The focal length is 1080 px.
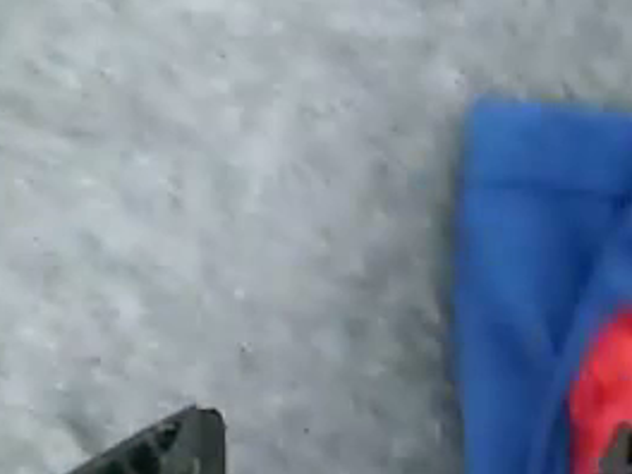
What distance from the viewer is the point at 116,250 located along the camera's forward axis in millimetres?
223

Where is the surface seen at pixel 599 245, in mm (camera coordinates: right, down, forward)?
(60, 2, 231)

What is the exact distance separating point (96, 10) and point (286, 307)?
0.073m

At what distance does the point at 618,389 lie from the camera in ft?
0.632

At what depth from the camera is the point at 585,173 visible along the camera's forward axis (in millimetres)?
232

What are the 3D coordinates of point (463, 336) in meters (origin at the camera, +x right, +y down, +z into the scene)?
(0.032, 0.021, 0.232)

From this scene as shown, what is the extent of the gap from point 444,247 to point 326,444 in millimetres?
51

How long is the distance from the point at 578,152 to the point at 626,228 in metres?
0.020

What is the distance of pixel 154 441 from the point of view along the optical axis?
4.84 inches

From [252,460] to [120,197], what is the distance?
0.063 m

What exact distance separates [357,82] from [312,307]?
0.050m

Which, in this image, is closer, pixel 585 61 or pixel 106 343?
pixel 106 343

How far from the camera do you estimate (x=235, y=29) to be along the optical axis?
22.9 centimetres

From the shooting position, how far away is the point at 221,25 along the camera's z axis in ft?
0.747

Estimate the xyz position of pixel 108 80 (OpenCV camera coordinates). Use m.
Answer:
(-0.043, -0.032, 0.222)

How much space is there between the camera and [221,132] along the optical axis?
0.228 meters

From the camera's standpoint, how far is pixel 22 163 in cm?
21.8

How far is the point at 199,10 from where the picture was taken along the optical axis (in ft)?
0.743

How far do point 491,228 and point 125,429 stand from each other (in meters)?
0.089
